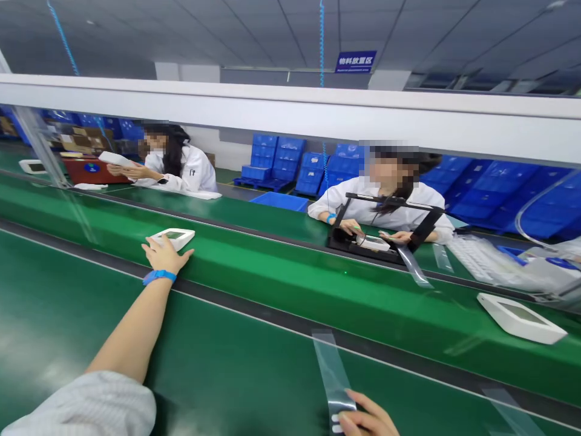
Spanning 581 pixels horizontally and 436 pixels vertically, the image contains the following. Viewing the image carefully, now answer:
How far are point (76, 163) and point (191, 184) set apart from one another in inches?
22.87

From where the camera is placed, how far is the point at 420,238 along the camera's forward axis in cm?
70.7

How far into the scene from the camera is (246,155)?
428.2 centimetres

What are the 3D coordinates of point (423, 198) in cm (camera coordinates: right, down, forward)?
(56.4, -11.1, 86.6)

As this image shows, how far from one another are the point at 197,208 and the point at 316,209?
73.6cm

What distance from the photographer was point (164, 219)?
3.481ft

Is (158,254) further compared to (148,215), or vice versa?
(148,215)

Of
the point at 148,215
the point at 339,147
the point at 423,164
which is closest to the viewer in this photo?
the point at 423,164

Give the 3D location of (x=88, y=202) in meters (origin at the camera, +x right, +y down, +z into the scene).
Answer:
(-1.169, -0.119, 0.978)

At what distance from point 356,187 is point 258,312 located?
777mm

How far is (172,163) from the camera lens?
975 mm

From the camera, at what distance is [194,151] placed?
1.02 metres

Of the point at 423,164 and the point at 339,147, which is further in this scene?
the point at 339,147

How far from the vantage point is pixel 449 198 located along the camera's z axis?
3.78 meters

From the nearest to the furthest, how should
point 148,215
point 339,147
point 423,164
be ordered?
point 423,164, point 148,215, point 339,147

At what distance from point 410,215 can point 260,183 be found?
10.665 feet

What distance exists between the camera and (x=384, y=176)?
94.4 centimetres

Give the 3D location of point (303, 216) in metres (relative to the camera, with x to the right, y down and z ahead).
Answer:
(0.069, -0.012, 1.046)

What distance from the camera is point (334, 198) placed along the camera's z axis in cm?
94.6

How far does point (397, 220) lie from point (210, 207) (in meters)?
1.03

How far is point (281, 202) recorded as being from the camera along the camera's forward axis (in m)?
1.83

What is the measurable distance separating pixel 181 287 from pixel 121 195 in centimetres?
100.9
